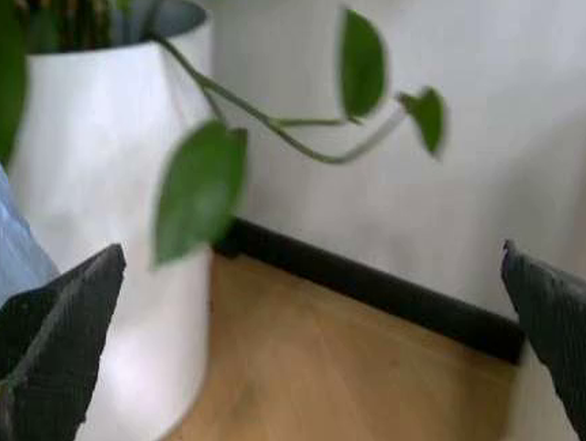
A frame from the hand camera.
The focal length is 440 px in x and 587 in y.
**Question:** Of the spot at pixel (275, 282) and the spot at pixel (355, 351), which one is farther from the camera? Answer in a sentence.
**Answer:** Of the pair the spot at pixel (355, 351) and the spot at pixel (275, 282), the one farther out is the spot at pixel (275, 282).

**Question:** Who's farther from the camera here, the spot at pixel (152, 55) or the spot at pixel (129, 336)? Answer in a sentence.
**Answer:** Depth comparison of the spot at pixel (152, 55) and the spot at pixel (129, 336): the farther is the spot at pixel (129, 336).

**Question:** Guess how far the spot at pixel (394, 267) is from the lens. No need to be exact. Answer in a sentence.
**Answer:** The spot at pixel (394, 267) has a depth from the camera of 868 mm.

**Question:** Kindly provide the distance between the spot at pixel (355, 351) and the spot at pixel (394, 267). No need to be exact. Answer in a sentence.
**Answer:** The estimated distance from the spot at pixel (394, 267) to the spot at pixel (355, 351) is 148 mm.

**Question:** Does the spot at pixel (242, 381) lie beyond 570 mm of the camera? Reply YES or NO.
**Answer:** YES

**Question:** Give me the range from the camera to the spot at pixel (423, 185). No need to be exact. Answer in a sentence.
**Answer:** The camera sees the spot at pixel (423, 185) at a depth of 802 mm.

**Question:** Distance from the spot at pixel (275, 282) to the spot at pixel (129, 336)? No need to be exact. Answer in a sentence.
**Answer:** Measured in 3D, the distance from the spot at pixel (129, 336) to the spot at pixel (275, 282) is 459 mm.

